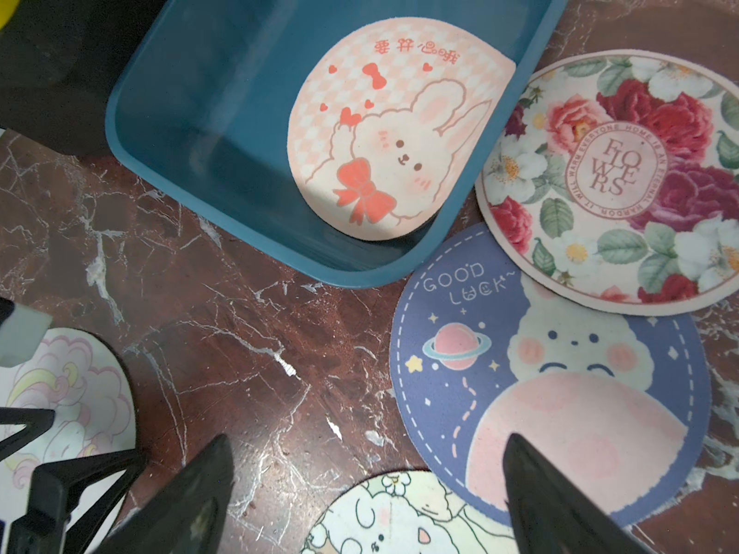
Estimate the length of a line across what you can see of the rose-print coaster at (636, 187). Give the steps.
Real size ~ 17.4 cm
Edges: (580, 302), (704, 68)
Size in the image = sqrt((704 - 580)**2 + (302 - 68)**2) = 265 px
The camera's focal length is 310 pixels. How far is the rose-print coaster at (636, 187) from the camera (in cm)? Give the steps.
Distance = focal length * real size / size in the image = 310 * 17.4 / 265 = 20.4 cm
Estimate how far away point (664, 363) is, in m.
0.180
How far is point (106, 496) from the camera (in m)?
0.199
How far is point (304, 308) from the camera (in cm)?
23.1
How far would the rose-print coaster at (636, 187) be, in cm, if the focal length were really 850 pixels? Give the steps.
Distance = focal length * real size / size in the image = 850 * 17.4 / 265 = 55.8 cm
